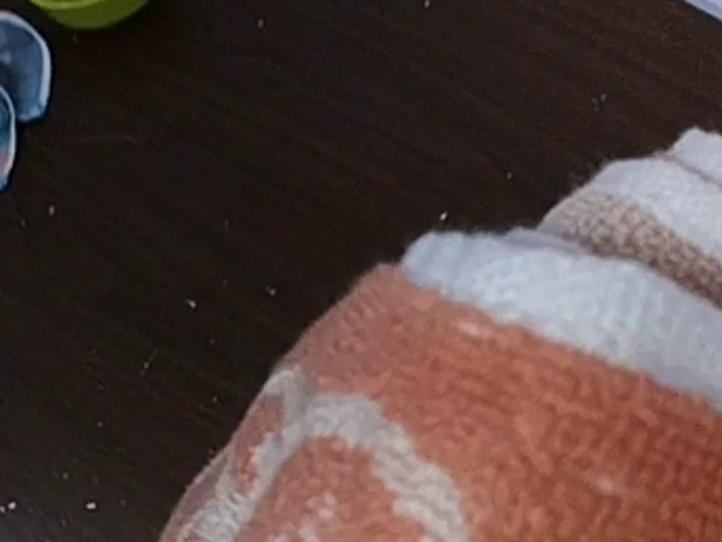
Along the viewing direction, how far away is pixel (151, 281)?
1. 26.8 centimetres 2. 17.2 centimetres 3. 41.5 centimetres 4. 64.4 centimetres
3
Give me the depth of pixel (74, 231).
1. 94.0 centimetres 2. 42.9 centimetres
2
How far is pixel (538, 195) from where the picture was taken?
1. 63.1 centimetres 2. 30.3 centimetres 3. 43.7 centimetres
3
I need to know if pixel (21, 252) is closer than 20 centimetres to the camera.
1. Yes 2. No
2
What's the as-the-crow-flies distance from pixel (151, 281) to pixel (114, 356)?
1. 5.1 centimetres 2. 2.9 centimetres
1
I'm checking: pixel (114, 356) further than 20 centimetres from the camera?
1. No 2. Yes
2
